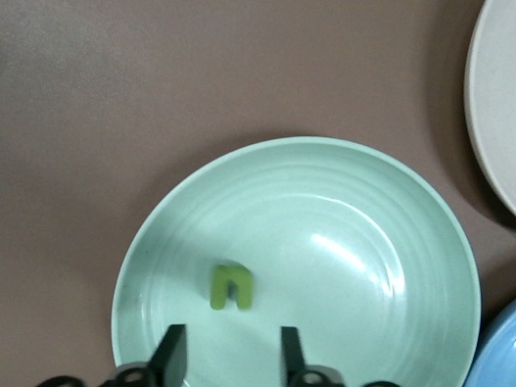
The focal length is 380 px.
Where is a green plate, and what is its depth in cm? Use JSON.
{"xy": [356, 255], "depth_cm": 22.1}
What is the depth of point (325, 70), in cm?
21.1
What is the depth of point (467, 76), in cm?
20.1
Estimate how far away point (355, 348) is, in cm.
22.9
